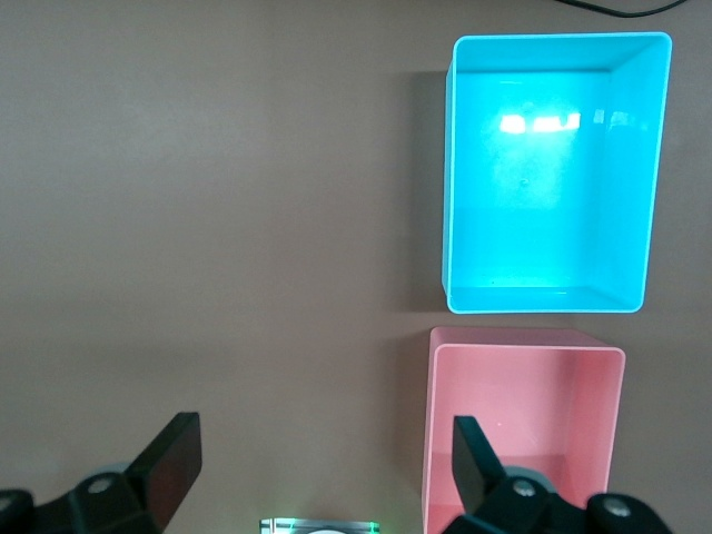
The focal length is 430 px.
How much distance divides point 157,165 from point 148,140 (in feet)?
0.12

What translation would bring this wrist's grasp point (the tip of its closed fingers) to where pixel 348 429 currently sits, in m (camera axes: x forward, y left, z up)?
(0.511, 0.005, -0.193)

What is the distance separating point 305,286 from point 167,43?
0.38m

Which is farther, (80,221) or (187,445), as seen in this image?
(80,221)

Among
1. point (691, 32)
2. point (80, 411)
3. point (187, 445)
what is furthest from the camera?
point (80, 411)

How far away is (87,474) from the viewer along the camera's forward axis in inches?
27.60

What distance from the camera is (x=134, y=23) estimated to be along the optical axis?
572 mm

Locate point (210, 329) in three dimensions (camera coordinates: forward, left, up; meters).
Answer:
(0.649, 0.223, -0.092)

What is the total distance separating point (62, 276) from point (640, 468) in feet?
3.08

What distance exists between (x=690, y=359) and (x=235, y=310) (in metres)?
0.68

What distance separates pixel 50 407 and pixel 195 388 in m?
0.24

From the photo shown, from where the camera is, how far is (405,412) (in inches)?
26.23

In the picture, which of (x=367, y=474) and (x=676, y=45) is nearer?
(x=676, y=45)

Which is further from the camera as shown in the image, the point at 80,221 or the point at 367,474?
the point at 367,474

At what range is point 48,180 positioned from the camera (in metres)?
0.61

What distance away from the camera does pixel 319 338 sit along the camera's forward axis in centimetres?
64.8

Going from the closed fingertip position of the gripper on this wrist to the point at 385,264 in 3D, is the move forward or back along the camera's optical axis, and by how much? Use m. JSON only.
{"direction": "forward", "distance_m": 0.460}

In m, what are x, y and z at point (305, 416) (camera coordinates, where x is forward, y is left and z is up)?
(0.672, 0.083, -0.231)

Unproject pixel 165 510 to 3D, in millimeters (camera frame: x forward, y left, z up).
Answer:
(122, 55, -69)

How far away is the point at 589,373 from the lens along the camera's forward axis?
608 mm

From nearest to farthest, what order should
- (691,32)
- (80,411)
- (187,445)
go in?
(187,445), (691,32), (80,411)

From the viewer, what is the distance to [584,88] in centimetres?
57.6

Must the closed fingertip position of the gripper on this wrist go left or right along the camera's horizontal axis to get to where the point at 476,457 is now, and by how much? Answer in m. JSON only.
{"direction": "right", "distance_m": 0.044}

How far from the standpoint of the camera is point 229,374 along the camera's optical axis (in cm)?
66.2

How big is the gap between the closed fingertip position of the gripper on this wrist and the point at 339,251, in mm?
467

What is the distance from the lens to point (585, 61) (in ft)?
1.80

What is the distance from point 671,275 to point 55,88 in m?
0.91
